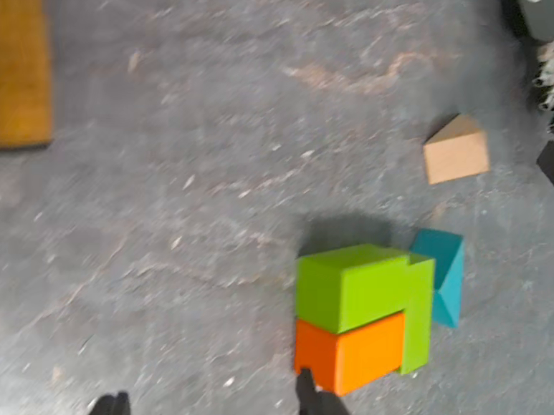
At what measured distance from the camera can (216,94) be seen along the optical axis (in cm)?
21.0

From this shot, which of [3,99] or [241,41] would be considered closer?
[3,99]

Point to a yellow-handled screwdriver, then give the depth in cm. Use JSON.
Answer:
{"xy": [11, 48], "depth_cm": 12.8}

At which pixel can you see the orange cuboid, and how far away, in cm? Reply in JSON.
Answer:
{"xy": [350, 353], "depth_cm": 25.7}

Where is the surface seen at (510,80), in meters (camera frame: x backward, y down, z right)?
(-0.440, -0.106, 0.197)

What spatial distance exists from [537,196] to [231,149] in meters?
0.401

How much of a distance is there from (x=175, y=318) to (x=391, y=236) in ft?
0.559

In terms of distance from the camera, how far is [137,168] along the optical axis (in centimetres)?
18.7

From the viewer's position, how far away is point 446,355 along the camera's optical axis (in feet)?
1.336

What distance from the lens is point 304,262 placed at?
0.861 ft

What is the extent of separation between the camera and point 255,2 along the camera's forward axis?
0.219 meters

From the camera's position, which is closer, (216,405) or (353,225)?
(216,405)

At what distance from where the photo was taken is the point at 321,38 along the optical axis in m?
0.256

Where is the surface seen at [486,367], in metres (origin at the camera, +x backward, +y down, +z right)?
(-0.468, 0.128, 0.177)

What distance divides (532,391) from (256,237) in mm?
448

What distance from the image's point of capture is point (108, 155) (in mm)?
176

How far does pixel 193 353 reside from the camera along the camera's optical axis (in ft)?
0.726

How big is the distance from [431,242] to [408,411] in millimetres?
118

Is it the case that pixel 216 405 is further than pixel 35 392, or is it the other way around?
pixel 216 405
